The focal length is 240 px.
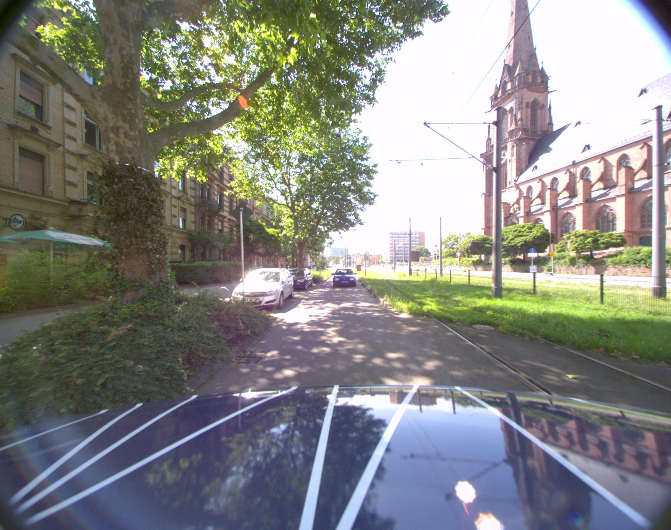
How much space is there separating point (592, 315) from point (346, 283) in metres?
12.7

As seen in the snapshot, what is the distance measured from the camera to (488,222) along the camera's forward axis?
65.7 metres

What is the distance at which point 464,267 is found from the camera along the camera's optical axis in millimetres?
56236

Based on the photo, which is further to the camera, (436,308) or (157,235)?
(436,308)

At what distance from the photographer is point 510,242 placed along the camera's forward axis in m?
38.2

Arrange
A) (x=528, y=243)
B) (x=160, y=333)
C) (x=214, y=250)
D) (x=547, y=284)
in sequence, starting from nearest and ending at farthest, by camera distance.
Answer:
(x=160, y=333) → (x=547, y=284) → (x=214, y=250) → (x=528, y=243)

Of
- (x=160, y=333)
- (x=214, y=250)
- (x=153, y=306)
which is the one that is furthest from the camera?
(x=214, y=250)

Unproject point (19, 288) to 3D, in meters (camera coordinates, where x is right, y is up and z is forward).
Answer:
(-9.45, -0.64, 7.02)

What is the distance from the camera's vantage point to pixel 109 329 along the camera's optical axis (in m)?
3.16

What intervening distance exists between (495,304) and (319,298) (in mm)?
7671

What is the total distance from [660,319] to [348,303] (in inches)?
365

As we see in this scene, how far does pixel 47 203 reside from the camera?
1231 cm

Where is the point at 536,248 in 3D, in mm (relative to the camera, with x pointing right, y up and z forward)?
(30157, 2956, 35636)

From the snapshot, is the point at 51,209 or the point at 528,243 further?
the point at 528,243

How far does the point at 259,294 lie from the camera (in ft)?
26.3

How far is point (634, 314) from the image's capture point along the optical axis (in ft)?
23.4

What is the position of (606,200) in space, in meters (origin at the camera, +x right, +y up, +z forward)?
(43.15, 10.71, 37.63)

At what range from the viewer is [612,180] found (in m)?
39.9

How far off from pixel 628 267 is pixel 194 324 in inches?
1522

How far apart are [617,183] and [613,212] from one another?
4395 millimetres

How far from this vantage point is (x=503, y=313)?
24.4 feet

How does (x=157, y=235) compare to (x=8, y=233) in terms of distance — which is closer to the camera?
(x=157, y=235)

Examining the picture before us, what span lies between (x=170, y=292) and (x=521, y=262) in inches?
1901
